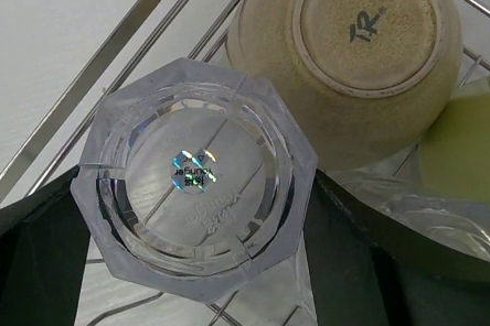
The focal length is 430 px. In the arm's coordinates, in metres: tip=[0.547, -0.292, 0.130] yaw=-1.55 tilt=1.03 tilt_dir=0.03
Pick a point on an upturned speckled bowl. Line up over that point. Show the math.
Upturned speckled bowl: at (352, 45)
Spot straight below the gripper: (200, 176)
Offset right in the picture ≈ 0.058 m
Offset up in the picture ≈ 0.053 m
Picture right, in the arm's axes = (cos(yaw), sin(yaw)) = (cos(-1.55), sin(-1.55)) = (0.021, -1.000)
Picture up, in the arm's axes = (-sin(yaw), cos(yaw)) = (1.000, 0.021)
Move = offset right * picture right + offset up * picture up = 0.058 * (0.021, -1.000) + 0.053 * (1.000, 0.021) = (0.054, -0.057) m
New position = tip + move = (0.547, -0.292) + (0.054, -0.057) = (0.601, -0.349) m
Length of the move = sqrt(0.054^2 + (-0.057)^2) = 0.079 m
Lined up before the move (within 0.02 m)? 0.079 >= 0.02, so no
